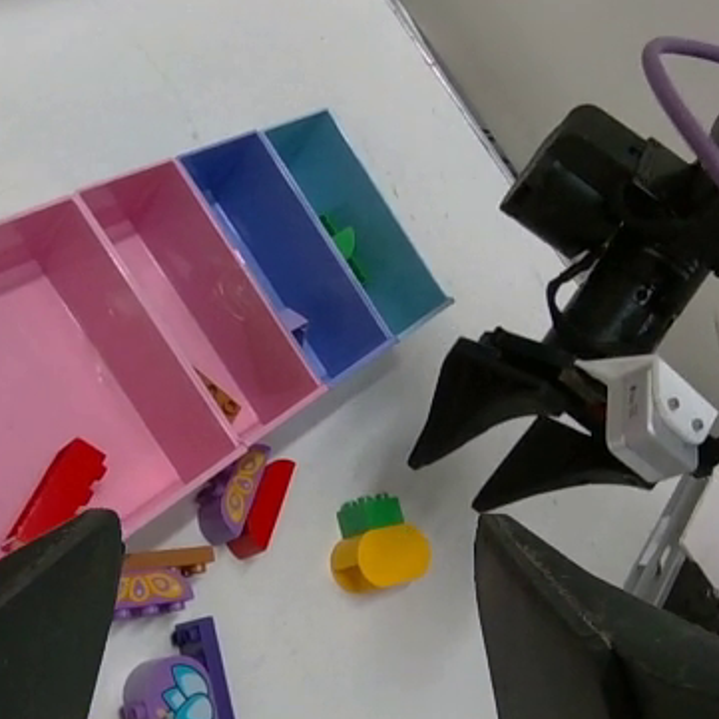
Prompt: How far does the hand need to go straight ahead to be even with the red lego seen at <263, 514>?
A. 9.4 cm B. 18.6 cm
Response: B.

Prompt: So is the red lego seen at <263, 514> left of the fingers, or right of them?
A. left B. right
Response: A.

